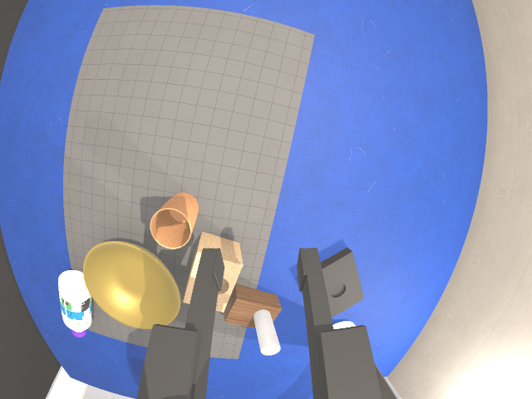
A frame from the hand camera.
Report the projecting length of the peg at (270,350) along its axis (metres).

around 0.062 metres

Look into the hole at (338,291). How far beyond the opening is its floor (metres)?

around 0.005 metres

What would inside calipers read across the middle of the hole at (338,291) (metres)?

around 0.027 metres

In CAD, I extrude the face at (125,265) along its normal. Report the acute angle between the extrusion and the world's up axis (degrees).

around 0 degrees

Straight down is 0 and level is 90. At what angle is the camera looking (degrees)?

around 18 degrees

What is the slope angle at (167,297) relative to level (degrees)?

around 44 degrees

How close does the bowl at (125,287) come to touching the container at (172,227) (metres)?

around 0.037 metres

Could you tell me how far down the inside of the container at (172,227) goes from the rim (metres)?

around 0.065 metres

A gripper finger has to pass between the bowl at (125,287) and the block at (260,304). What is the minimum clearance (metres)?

around 0.064 metres

